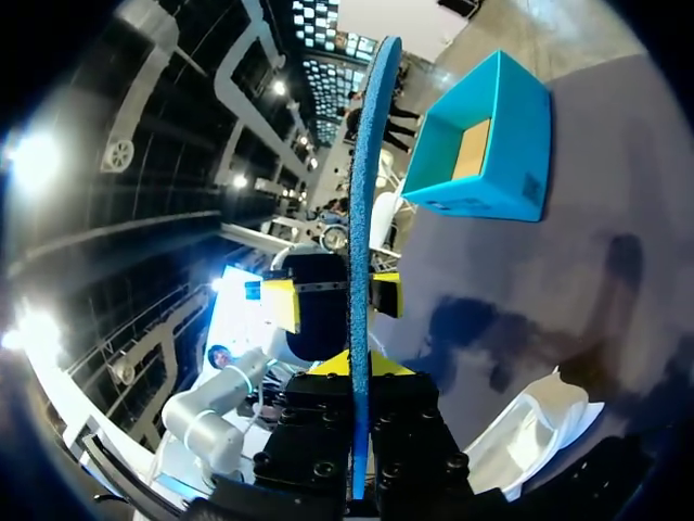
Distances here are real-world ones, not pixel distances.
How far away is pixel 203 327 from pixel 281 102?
294.57 inches

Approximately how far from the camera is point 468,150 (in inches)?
20.95

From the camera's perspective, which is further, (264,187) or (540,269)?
(264,187)

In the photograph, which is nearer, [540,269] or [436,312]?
[540,269]

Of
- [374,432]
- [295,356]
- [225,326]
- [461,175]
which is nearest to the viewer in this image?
[374,432]

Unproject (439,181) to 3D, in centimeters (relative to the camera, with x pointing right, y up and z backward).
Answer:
(22.4, 24.7, -60.4)

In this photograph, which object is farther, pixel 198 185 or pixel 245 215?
pixel 245 215

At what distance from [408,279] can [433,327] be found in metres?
0.26

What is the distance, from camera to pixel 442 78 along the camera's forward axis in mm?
2910

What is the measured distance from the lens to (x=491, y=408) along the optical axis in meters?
0.26

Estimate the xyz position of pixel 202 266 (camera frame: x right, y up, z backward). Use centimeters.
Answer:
(-458.0, 1.8, -537.6)

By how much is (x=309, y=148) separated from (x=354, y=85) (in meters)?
2.58

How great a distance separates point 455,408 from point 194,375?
26.825ft

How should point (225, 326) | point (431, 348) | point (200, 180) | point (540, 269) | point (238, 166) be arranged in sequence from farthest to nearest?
point (238, 166) → point (200, 180) → point (225, 326) → point (431, 348) → point (540, 269)

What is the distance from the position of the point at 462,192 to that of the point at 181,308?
6929mm

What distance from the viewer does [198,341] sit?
548.3 cm

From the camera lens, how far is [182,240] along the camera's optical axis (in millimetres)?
4443

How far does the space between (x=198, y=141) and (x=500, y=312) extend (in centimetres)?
613.1

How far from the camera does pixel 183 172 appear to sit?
3.74 metres

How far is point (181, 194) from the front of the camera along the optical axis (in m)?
3.96

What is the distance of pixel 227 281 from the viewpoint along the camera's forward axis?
1.73 m

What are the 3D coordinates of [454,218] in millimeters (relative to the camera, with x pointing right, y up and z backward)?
(242, 126, -554)

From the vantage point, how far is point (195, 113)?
3172mm
